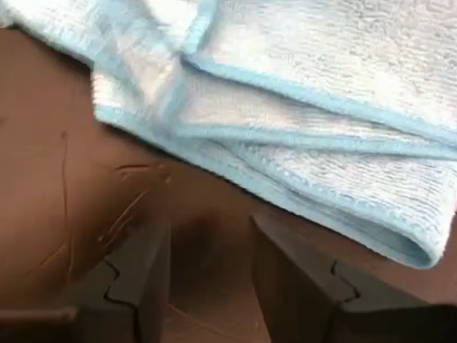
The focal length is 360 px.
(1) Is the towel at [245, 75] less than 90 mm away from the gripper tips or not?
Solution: Yes.
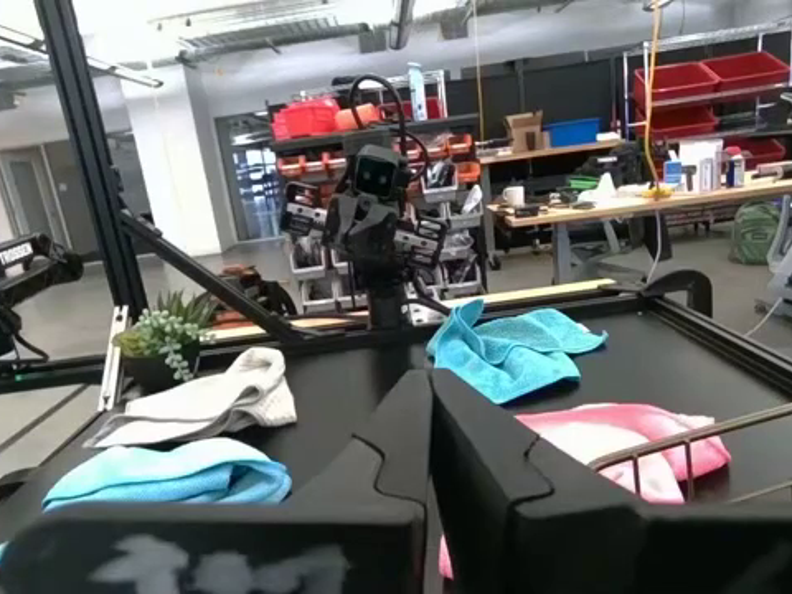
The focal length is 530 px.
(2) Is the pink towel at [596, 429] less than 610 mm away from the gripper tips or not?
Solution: Yes.
